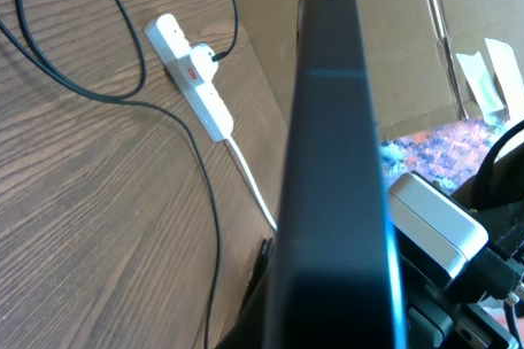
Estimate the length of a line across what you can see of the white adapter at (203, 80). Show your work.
True size ≈ 20.2 cm
Edges: (160, 16), (233, 125)
Apparent size = √((233 − 160)² + (125 − 16)²) = 131 px
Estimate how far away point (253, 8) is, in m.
0.897
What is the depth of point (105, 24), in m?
0.447
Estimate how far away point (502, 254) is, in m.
0.143
